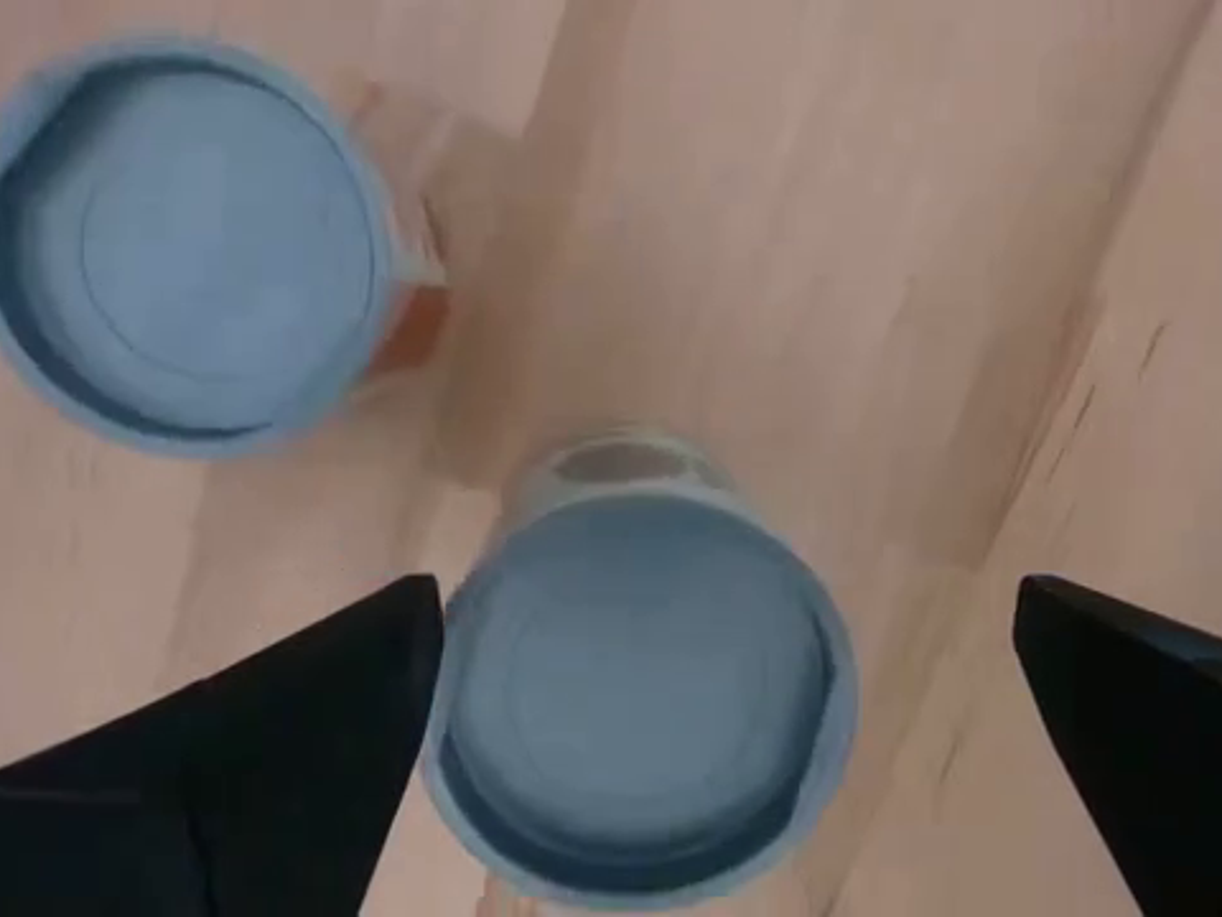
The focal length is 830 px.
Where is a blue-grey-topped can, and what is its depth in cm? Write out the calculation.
Position in the image: (632, 689)
Endpoints: (470, 852), (781, 541)
Apparent size = √((781 − 470)² + (852 − 541)²) = 440 px
True size ≈ 6.4 cm
Depth = focal length × true size ÷ apparent size = 830 × 6.4 ÷ 440 = 12.1 cm
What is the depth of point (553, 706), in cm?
12.4
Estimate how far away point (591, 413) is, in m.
0.193
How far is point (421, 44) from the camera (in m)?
0.176
